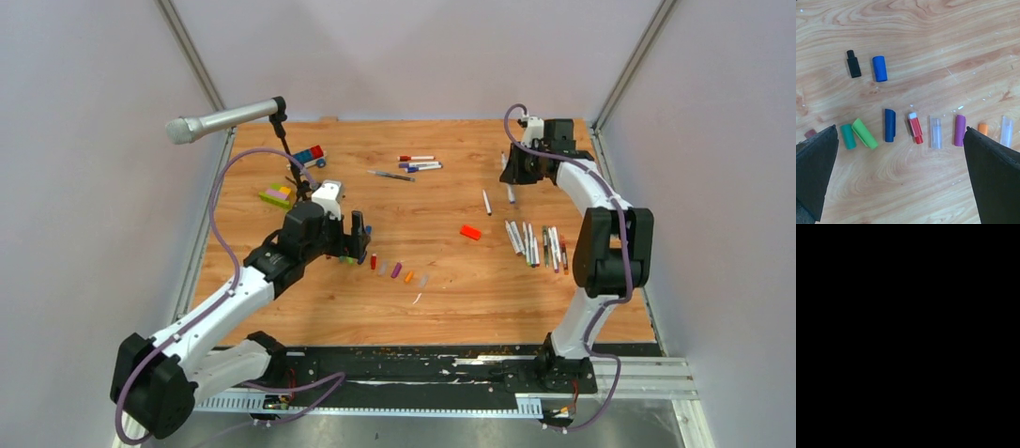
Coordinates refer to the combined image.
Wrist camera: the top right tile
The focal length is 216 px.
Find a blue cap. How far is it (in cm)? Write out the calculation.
Position in the image: (880, 67)
Edges: (877, 56), (881, 81)
Apparent size = sqrt((881 - 877)^2 + (81 - 56)^2) = 25 px
True size ≈ 3.2 cm
Distance from the camera = focal length * true size / apparent size = 216 * 3.2 / 25 = 27.6 cm
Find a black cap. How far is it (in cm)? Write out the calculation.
Position in the image: (853, 64)
Edges: (849, 50), (856, 77)
Apparent size = sqrt((856 - 849)^2 + (77 - 50)^2) = 28 px
True size ≈ 3.5 cm
Distance from the camera = focal length * true size / apparent size = 216 * 3.5 / 28 = 27.0 cm
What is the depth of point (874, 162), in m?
0.27
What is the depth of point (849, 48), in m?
0.28
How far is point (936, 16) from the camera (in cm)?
30.4
